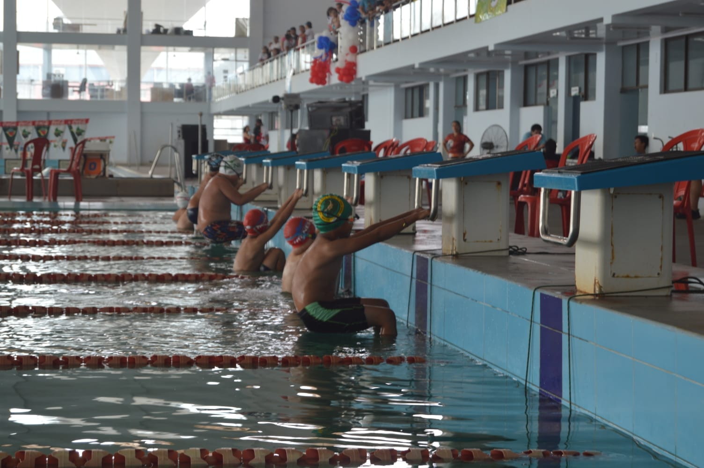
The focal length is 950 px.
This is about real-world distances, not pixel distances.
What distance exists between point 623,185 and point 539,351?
861 millimetres

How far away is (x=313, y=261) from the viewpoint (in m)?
5.57

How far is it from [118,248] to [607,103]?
8.63 meters

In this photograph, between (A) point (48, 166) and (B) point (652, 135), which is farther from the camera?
(A) point (48, 166)

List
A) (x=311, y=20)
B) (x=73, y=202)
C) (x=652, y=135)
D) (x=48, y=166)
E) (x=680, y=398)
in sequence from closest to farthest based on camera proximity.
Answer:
1. (x=680, y=398)
2. (x=652, y=135)
3. (x=73, y=202)
4. (x=48, y=166)
5. (x=311, y=20)

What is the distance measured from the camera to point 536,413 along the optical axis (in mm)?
3969

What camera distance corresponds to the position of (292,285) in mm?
5750

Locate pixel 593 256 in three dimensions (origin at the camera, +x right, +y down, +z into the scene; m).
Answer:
(1.04, 0.10, 4.09)

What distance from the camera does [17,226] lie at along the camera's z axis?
509 inches

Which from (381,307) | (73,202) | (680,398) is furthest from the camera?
(73,202)

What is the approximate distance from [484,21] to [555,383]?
1204cm

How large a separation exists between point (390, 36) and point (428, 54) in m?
2.36

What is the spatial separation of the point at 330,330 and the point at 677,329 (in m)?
2.73

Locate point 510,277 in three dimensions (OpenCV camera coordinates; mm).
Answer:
(786, 214, 4699)

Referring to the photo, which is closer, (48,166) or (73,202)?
(73,202)

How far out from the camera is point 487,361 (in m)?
4.84

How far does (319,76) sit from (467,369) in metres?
20.3

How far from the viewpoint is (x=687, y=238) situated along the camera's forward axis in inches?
340

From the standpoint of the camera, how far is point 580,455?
11.2 feet

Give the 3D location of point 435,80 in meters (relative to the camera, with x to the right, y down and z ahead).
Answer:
(2.01, -3.70, 22.95)

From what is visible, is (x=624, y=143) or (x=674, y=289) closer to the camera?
(x=674, y=289)

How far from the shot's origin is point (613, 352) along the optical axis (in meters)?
3.61

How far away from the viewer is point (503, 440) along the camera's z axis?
11.8ft
